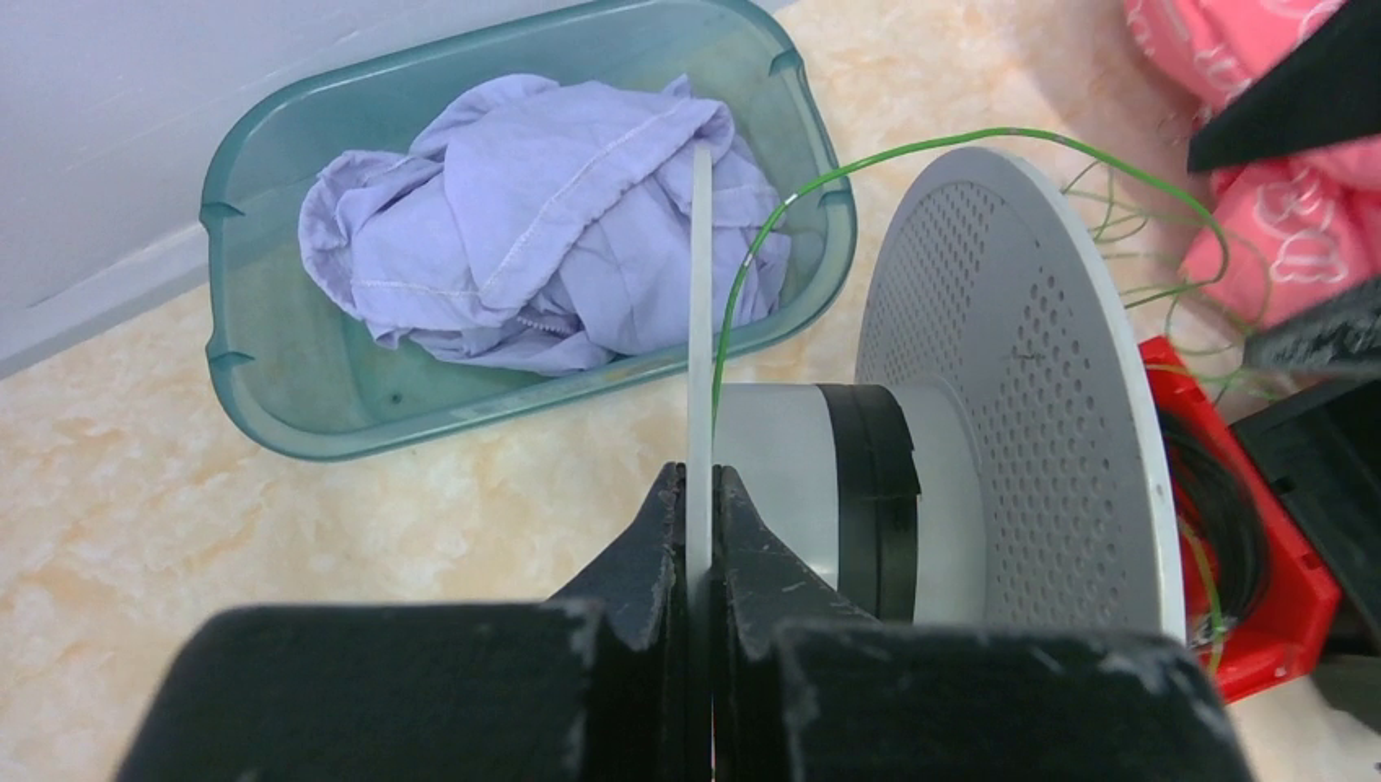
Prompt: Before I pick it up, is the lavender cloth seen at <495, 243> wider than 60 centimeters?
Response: No

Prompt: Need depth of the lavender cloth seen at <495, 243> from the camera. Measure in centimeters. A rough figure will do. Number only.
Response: 39

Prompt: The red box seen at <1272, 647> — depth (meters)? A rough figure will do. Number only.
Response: 0.34

